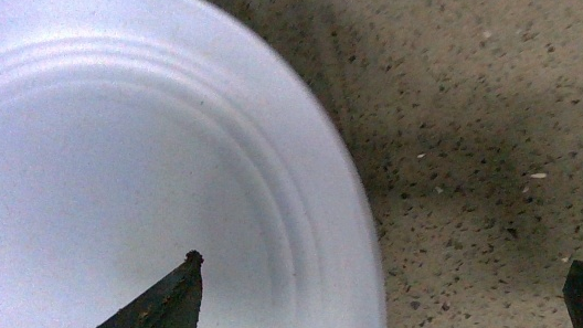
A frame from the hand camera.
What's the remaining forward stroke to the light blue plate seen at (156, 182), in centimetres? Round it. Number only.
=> 5
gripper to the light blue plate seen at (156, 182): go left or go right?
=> left
